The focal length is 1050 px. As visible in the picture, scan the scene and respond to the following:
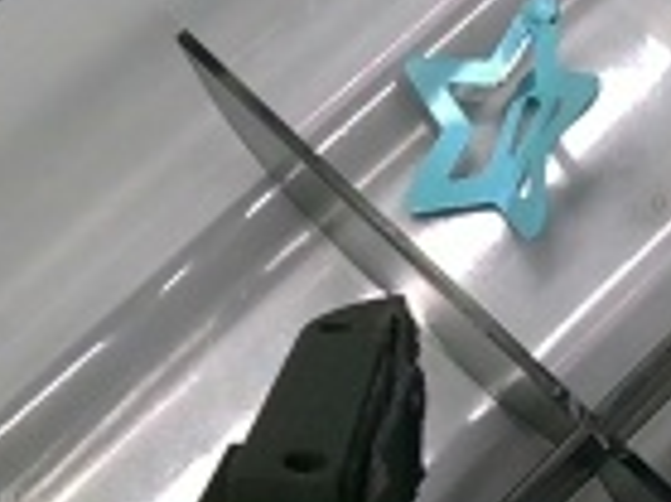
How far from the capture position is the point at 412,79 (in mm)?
131

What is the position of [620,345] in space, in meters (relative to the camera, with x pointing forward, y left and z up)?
(0.116, -0.033, -0.011)

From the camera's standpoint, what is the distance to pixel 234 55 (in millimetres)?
143

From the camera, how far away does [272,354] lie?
12.5cm

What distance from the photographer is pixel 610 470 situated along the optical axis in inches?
3.94

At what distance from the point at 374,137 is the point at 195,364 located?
0.116 ft

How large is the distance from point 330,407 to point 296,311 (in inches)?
2.18

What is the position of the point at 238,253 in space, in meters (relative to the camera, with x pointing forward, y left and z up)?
(0.131, 0.011, -0.001)

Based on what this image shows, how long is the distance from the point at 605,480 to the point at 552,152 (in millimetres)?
44

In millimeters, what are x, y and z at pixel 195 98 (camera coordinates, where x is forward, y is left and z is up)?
(142, 17, 19)

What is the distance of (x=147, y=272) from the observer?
13.3cm

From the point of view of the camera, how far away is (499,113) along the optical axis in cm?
13.0

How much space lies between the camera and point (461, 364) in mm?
119

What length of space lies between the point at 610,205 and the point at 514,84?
0.79 inches

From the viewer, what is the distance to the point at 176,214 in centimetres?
13.5

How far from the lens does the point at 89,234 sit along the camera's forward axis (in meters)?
0.14

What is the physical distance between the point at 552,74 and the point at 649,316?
1.25 inches
